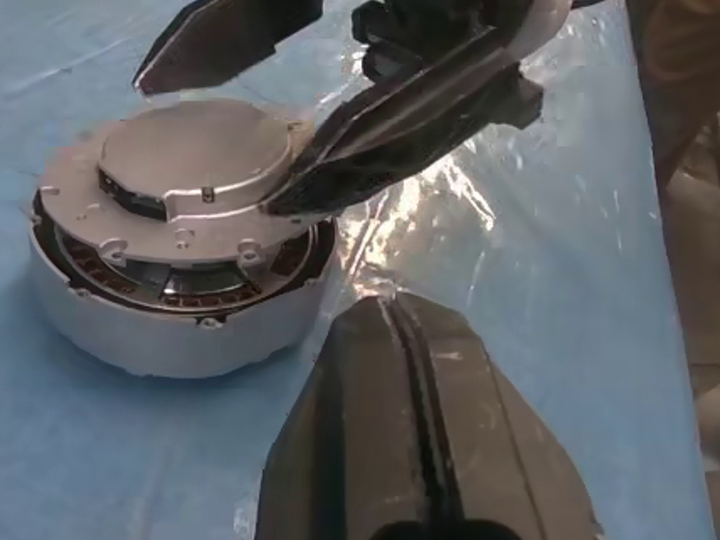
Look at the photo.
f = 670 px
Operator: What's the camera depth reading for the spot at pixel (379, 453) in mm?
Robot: 64 mm.
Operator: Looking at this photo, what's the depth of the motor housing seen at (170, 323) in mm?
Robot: 169 mm.
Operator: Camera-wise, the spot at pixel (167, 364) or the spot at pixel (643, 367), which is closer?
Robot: The spot at pixel (167, 364).
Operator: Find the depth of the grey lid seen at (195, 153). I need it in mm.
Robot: 183 mm.
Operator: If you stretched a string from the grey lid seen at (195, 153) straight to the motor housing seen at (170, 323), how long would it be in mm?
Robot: 49 mm.
